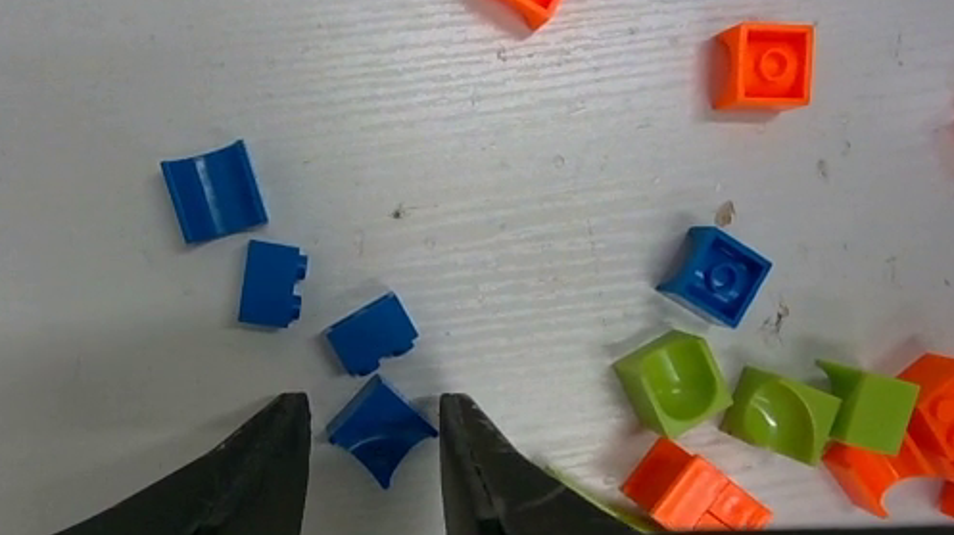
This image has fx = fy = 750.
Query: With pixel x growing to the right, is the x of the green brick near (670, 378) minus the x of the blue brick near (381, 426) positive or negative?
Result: Positive.
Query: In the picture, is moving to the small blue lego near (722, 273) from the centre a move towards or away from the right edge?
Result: Towards.
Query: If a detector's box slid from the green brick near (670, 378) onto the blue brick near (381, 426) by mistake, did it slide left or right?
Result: Left.
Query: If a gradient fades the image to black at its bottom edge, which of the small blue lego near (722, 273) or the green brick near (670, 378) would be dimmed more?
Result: The green brick.
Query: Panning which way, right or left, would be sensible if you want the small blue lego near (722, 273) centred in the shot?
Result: Right.
